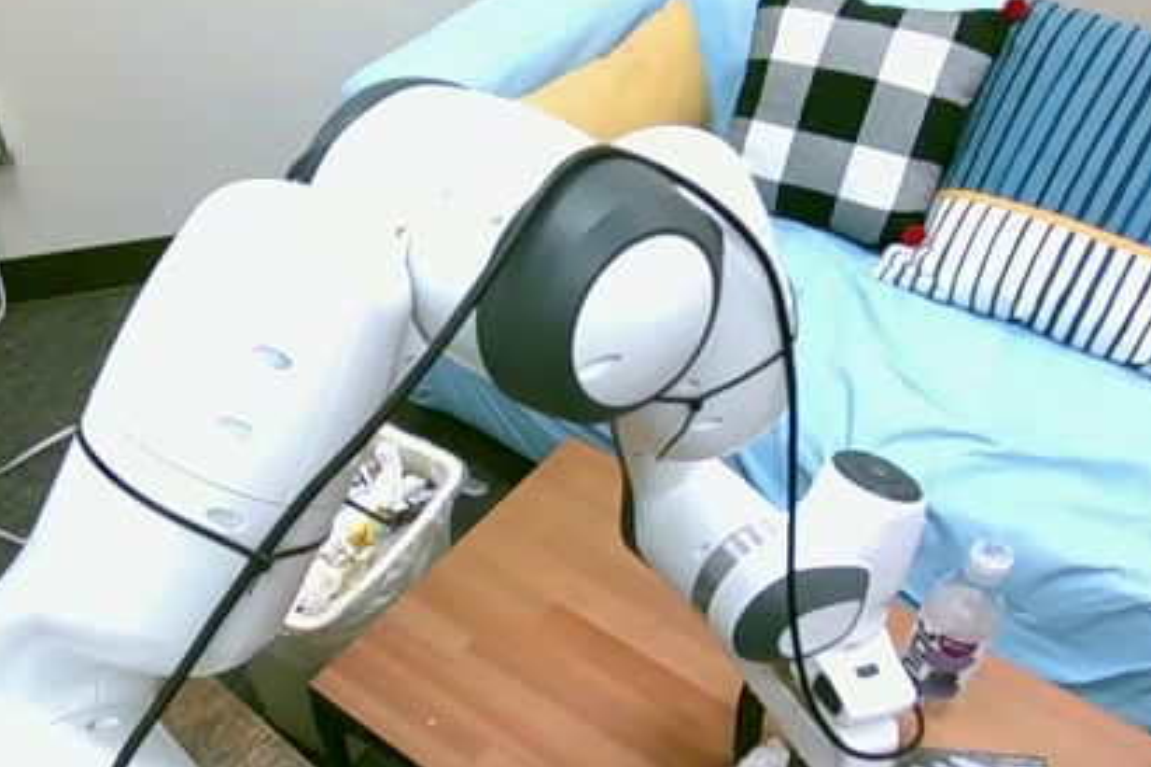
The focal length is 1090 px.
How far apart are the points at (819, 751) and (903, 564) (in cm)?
17.3
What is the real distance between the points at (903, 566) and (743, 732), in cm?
26.0
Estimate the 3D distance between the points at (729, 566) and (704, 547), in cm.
2.6
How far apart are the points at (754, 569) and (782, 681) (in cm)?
20.0
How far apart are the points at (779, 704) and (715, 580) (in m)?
0.206
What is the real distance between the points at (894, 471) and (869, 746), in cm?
20.7
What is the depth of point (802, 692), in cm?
86.8
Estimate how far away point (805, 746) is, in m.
0.869
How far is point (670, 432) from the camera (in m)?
0.580
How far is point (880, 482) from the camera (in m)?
0.746
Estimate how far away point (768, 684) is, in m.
0.909
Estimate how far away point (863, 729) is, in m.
0.808
